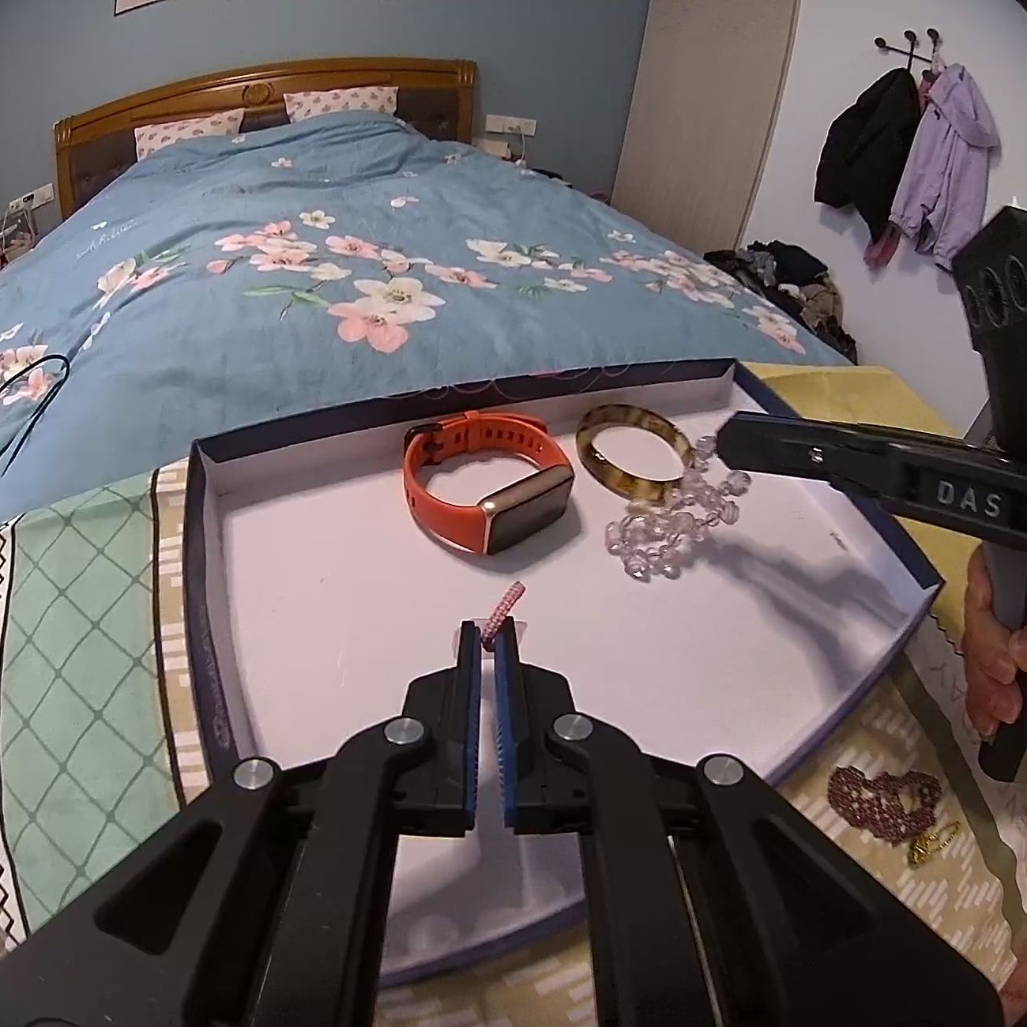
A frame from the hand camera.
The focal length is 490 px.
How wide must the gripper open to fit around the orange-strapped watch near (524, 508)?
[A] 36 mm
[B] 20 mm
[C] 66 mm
[C]
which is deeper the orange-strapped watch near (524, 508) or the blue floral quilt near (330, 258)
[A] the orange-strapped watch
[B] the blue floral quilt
[B]
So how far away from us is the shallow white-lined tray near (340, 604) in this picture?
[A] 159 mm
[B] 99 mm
[A]
